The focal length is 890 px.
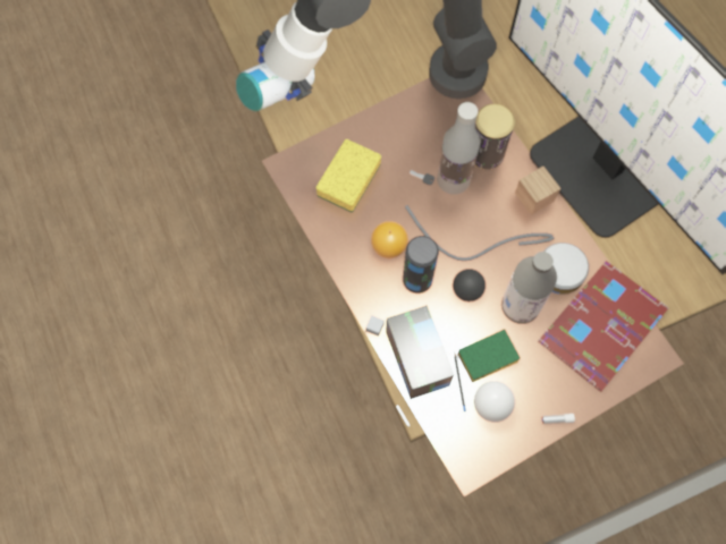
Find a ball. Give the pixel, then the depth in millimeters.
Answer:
(494, 401), 1380 millimeters

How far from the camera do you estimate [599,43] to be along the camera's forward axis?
137.0 cm

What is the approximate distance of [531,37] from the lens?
5.024 feet

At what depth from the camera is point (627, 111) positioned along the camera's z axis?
55.35 inches

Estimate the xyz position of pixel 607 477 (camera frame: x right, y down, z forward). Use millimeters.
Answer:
(603, 508, 2194)

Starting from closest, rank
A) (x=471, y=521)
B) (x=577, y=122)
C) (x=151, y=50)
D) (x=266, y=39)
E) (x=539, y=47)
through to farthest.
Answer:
(x=266, y=39)
(x=539, y=47)
(x=577, y=122)
(x=471, y=521)
(x=151, y=50)

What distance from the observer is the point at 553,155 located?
63.05 inches

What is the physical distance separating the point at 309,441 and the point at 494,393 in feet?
3.070

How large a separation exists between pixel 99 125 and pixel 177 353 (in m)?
0.733

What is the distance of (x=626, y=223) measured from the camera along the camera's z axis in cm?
155.3

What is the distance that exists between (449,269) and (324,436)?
0.849 meters

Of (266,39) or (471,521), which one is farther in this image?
(471,521)

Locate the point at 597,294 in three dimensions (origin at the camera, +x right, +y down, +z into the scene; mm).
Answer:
(396, 37, 1504)

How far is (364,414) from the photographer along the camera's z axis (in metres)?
2.250

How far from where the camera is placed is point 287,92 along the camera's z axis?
144.5cm

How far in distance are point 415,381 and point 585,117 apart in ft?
1.794

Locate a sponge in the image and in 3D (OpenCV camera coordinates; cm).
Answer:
[348, 176], at (-2.5, -16.8, 155.9)

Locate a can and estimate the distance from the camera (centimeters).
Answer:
(420, 264), 139.2 centimeters

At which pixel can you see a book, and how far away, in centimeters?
(602,325), 148.4 centimeters

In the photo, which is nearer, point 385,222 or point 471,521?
point 385,222

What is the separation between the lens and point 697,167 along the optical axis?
133.2 centimetres
